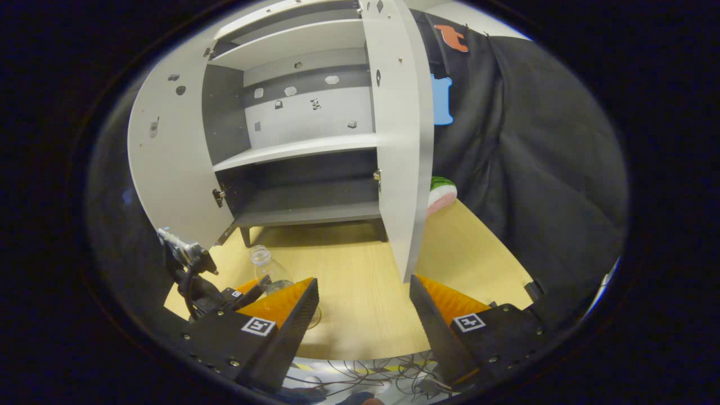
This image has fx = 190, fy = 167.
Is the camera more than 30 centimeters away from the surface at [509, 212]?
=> yes
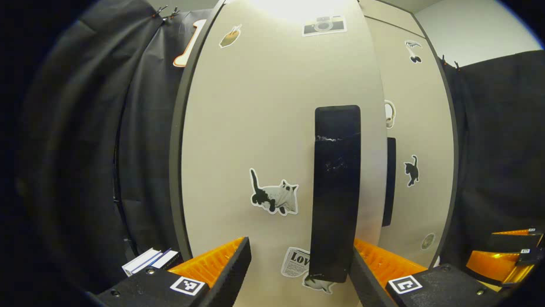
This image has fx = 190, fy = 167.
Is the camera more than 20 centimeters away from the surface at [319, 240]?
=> no
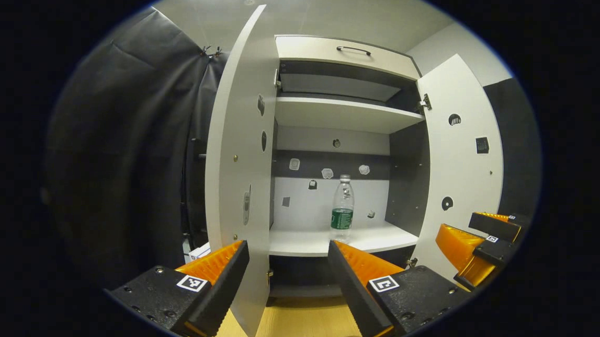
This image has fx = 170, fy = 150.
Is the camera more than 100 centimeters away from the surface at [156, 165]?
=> no
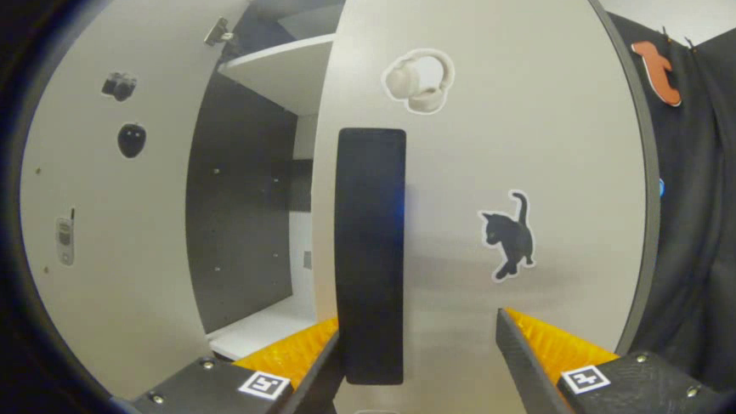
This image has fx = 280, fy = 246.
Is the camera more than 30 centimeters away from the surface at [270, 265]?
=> yes
